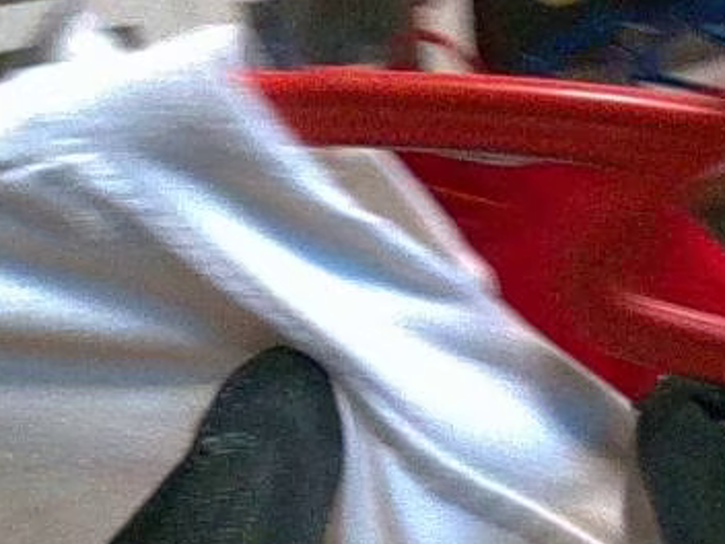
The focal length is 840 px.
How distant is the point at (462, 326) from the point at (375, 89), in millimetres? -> 32 millimetres
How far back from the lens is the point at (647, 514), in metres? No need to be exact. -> 0.09 metres
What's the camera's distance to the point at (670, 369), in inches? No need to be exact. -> 3 inches
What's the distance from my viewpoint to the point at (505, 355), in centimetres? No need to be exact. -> 10 centimetres
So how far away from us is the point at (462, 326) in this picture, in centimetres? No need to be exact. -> 10 centimetres
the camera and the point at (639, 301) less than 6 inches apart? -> yes
